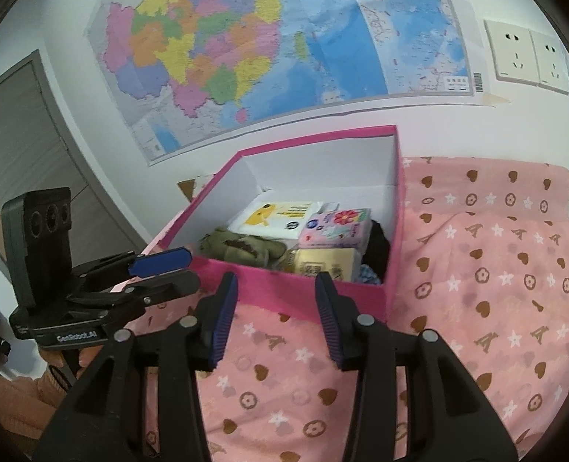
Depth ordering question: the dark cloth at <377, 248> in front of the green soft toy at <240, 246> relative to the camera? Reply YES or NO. YES
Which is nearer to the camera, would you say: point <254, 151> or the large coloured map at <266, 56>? the large coloured map at <266, 56>
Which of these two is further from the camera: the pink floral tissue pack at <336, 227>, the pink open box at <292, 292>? the pink floral tissue pack
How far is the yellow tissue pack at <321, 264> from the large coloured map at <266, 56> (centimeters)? 31.8 centimeters
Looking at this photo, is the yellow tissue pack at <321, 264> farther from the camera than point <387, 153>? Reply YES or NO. NO
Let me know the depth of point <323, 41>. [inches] 9.0 inches
